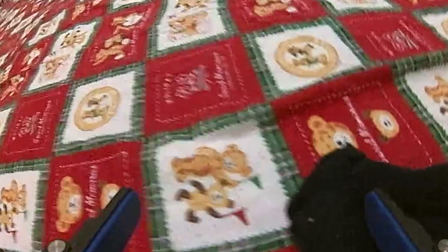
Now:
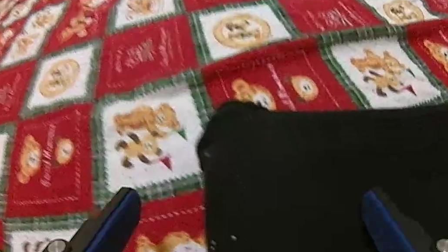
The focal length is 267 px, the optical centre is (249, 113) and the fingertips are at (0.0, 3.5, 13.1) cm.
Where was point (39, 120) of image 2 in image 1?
[76, 158]
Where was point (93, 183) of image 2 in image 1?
[151, 240]
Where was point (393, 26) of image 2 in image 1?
out of view
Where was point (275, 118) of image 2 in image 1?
[389, 176]
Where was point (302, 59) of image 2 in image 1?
[378, 90]
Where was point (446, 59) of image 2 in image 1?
out of view
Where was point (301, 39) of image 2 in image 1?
[375, 68]
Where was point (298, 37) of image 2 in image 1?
[372, 65]
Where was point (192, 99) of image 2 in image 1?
[263, 140]
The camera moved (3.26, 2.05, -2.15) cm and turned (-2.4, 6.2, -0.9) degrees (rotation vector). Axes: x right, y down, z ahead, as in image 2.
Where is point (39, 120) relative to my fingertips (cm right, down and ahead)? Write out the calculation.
In image 1: (76, 158)
Lens distortion: too large to triangulate
Depth ≈ 18.9 cm
Right of the camera ≈ -19.3 cm
Down from the camera ≈ 0.6 cm
Offset = (right, down, depth) − fingertips = (-19.3, 0.6, 18.9) − (0.0, 3.5, 13.1) = (-19.3, -2.9, 5.8) cm
Would the fingertips close on that exact spot? no
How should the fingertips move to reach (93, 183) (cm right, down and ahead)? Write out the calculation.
In image 1: (151, 240)
Lens distortion: too large to triangulate
Depth ≈ 15.6 cm
Right of the camera ≈ -10.7 cm
Down from the camera ≈ 4.8 cm
Offset = (right, down, depth) − fingertips = (-10.7, 4.8, 15.6) − (0.0, 3.5, 13.1) = (-10.7, 1.3, 2.5) cm
Would the fingertips close on that exact spot? no
